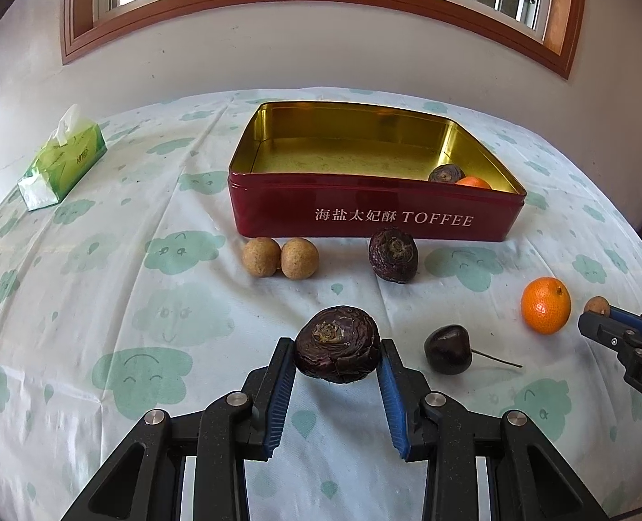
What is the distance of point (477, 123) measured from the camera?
0.471 meters

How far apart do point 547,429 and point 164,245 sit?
0.294 metres

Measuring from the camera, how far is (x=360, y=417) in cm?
11.8

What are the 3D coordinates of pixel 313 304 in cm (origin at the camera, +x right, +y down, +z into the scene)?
(-0.4, 2.6, 16.3)

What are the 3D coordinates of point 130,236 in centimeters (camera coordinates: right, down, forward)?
(-16.1, -2.2, 19.7)

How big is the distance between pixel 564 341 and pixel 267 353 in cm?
21.2

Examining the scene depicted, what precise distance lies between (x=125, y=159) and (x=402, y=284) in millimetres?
377

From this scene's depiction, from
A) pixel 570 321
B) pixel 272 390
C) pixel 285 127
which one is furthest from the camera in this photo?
pixel 285 127

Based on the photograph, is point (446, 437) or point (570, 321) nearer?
point (446, 437)

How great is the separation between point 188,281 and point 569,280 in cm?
32.3

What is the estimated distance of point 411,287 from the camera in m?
0.175

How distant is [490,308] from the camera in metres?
0.165

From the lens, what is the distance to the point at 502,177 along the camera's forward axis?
215 millimetres

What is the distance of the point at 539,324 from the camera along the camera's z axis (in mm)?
141

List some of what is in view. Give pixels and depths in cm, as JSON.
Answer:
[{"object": "bright orange mandarin", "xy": [545, 304], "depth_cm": 13.8}, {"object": "stem", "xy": [496, 359], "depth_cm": 13.7}, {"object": "dark purple wrinkled round fruit", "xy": [338, 351], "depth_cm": 10.1}]

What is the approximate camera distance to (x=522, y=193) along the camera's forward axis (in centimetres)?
18.8

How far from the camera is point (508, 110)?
620 mm

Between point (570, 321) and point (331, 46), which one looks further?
point (331, 46)
